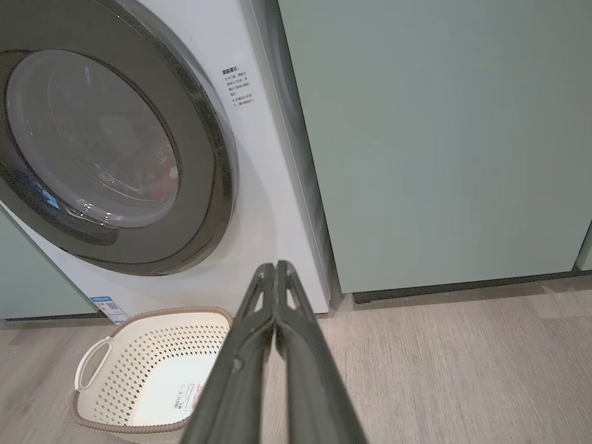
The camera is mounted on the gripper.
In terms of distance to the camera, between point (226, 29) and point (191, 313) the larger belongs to point (191, 313).
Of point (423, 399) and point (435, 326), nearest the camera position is point (423, 399).
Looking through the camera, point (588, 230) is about 50.5 cm away.
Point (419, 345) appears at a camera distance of 59.4 cm.
